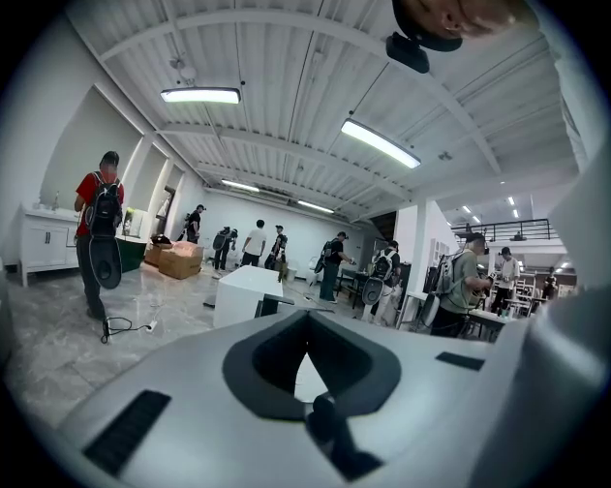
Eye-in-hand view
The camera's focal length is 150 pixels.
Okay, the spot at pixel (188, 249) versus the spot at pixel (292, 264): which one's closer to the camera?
spot at pixel (188, 249)
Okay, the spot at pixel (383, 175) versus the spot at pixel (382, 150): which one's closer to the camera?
spot at pixel (382, 150)
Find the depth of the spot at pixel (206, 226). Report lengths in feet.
14.1
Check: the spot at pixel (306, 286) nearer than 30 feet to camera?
Yes.
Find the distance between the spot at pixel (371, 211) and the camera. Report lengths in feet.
13.0
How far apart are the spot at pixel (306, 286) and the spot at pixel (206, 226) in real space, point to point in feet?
12.5
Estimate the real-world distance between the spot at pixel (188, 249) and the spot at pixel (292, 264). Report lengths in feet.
9.9
